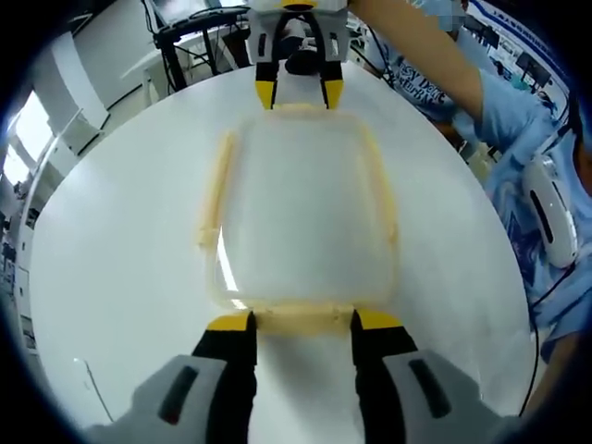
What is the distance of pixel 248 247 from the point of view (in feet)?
0.465

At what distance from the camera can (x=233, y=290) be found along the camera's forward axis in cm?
12.8

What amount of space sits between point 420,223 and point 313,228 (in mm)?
95

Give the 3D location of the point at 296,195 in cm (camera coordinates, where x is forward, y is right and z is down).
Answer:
(16.0, -0.3, -2.1)

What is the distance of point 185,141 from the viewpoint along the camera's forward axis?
19.6 cm

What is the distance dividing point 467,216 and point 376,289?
0.133 metres

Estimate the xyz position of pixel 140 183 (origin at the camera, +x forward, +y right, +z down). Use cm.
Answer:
(17.3, -19.4, -4.6)

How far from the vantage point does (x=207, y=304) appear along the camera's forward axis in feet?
0.403

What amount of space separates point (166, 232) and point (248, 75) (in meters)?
0.301

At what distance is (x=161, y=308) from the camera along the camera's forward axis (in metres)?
0.119

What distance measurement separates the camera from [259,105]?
0.717ft

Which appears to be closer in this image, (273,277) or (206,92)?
(273,277)

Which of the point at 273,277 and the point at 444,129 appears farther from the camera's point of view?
the point at 444,129

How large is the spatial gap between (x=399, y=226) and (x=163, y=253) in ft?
0.668

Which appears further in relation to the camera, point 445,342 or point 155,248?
point 155,248

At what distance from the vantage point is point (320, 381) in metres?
0.100

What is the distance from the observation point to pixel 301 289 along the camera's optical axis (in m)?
0.129

